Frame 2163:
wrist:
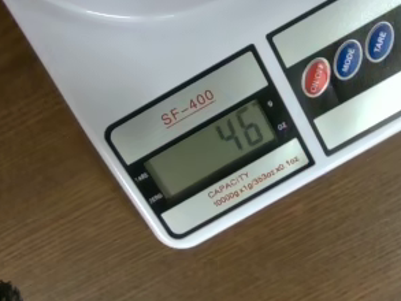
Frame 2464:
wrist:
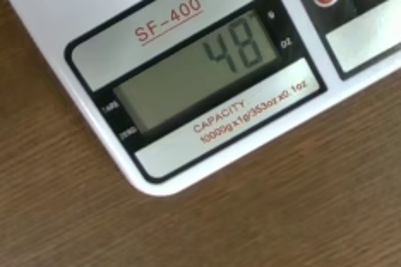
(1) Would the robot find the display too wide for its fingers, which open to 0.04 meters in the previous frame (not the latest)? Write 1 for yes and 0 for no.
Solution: 0
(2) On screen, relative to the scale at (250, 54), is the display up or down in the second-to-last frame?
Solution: Down
